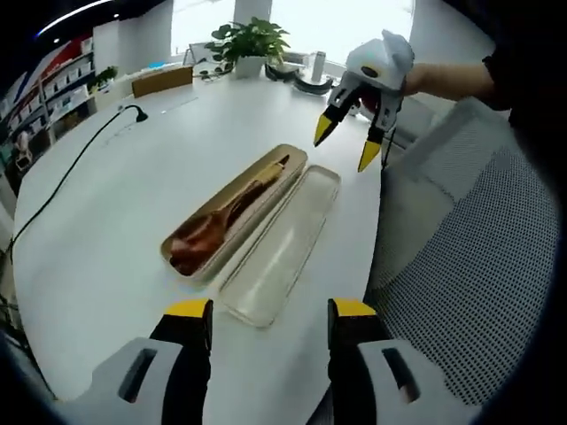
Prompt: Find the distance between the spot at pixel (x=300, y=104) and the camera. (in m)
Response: Around 0.516 metres

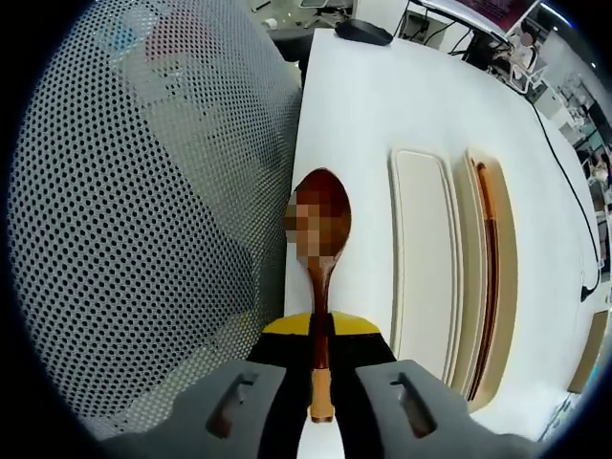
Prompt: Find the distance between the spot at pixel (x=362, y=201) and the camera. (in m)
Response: Around 0.148 metres

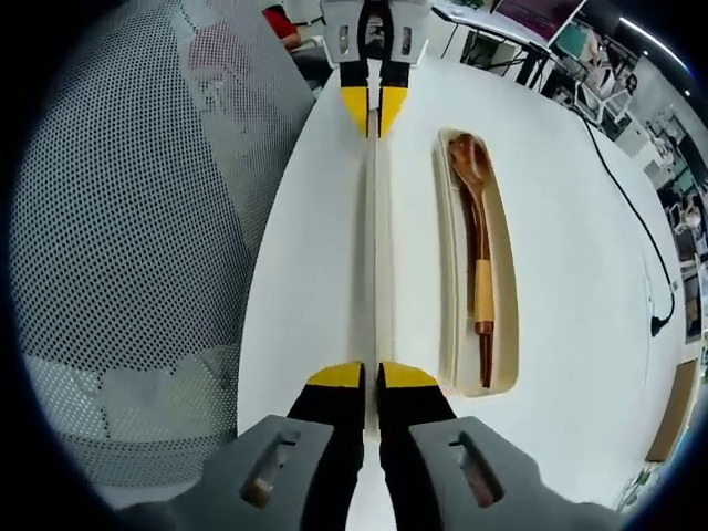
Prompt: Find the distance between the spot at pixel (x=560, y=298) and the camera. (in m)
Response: Around 0.167 metres

